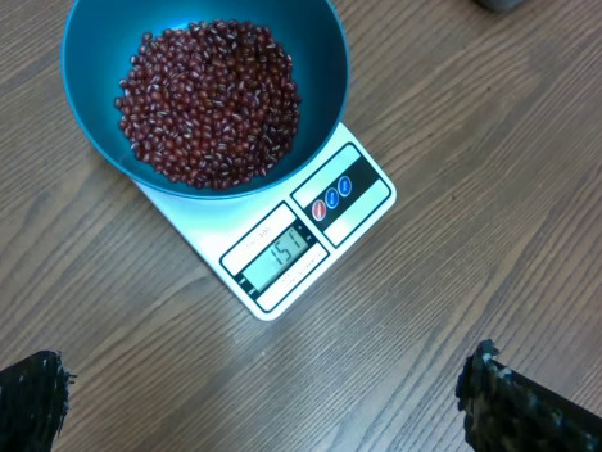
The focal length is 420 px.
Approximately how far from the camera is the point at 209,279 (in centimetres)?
31.8

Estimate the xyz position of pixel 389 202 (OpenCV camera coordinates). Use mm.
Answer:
(70, -19, 341)

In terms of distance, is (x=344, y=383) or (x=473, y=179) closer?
(x=344, y=383)

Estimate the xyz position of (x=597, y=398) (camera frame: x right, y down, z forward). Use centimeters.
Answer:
(25.0, 14.6, 36.8)

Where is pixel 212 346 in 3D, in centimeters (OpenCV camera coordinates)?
(-6.7, 9.1, 31.0)

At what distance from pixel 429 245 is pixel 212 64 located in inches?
8.84

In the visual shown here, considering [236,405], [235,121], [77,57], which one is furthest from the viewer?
[236,405]

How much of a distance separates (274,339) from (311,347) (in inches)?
1.18

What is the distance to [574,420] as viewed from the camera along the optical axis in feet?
0.224

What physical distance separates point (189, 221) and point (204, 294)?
0.192 ft

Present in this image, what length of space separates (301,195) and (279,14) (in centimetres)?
13.0

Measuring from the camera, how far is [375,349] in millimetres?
336

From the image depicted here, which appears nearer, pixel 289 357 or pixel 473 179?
pixel 289 357

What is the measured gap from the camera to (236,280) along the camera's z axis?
0.304 m

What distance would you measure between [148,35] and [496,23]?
32.1cm

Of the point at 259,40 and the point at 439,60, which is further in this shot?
the point at 439,60

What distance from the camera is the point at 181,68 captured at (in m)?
0.284

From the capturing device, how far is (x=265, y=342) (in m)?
0.319

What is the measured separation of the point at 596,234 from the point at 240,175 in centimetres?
32.8

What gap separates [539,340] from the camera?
0.365 metres

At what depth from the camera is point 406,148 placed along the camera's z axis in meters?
0.369

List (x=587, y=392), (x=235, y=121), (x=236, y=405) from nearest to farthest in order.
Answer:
(x=235, y=121) → (x=236, y=405) → (x=587, y=392)

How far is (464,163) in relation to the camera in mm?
377
